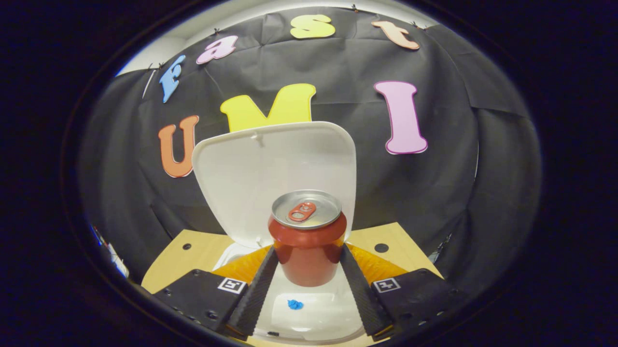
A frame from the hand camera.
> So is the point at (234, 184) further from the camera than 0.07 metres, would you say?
Yep.
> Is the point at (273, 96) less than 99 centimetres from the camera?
Yep.
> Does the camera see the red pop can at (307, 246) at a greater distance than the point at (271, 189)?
Nope.
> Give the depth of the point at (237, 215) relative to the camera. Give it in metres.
0.190 metres.
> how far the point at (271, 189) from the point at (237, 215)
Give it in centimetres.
7.2 centimetres.
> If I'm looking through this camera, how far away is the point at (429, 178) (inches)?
19.0 inches.
